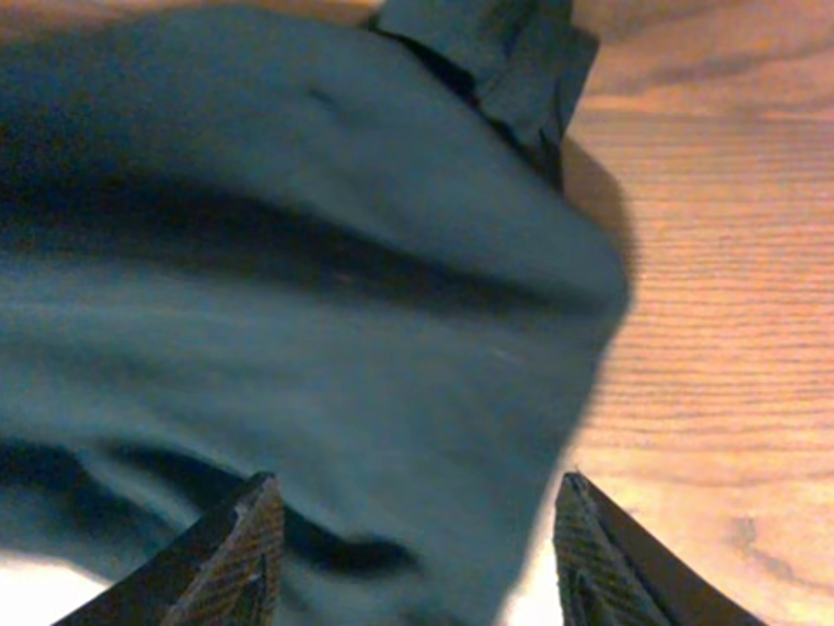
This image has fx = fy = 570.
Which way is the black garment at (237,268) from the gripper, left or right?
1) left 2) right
1) left
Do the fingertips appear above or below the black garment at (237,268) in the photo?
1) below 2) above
1) below
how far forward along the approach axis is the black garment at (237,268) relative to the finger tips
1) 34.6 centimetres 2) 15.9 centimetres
2) 15.9 centimetres
